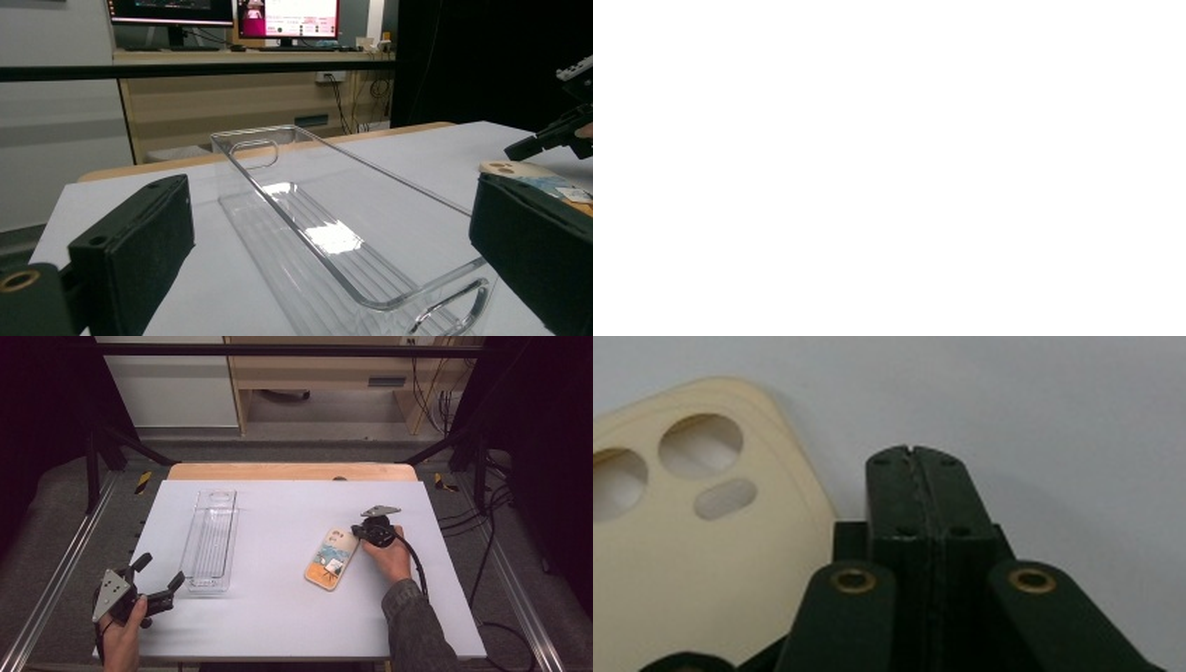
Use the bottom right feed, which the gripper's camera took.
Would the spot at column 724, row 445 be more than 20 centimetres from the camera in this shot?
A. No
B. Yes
A. No
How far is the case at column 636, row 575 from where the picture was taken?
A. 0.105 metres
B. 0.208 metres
A. 0.105 metres
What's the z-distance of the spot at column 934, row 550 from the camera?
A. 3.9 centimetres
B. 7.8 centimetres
B. 7.8 centimetres
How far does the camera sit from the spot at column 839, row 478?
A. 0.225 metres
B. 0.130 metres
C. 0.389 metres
B. 0.130 metres
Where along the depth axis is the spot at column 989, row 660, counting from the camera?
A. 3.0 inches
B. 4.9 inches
A. 3.0 inches
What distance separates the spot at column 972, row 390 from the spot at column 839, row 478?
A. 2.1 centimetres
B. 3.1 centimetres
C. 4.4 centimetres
C. 4.4 centimetres
